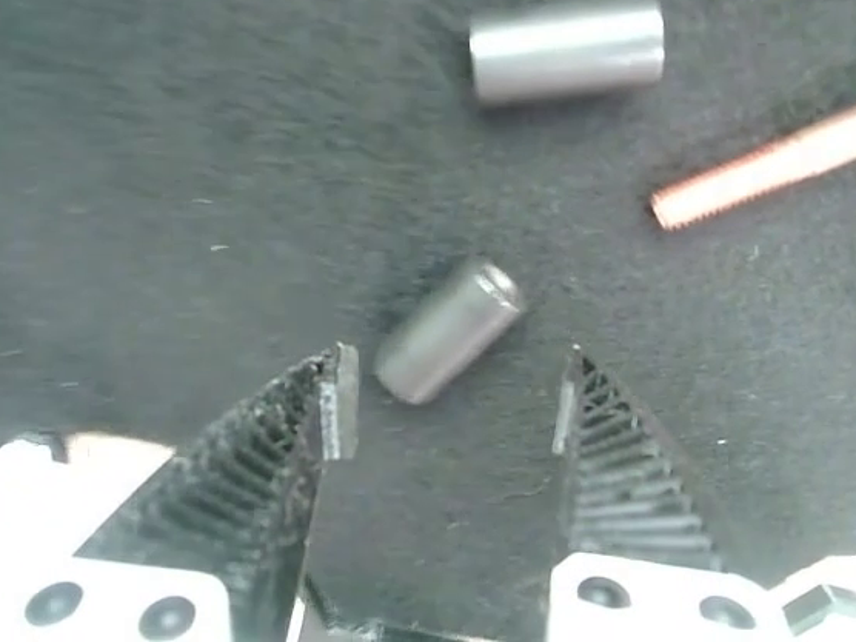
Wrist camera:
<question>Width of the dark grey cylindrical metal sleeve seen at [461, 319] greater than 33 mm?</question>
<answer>No</answer>
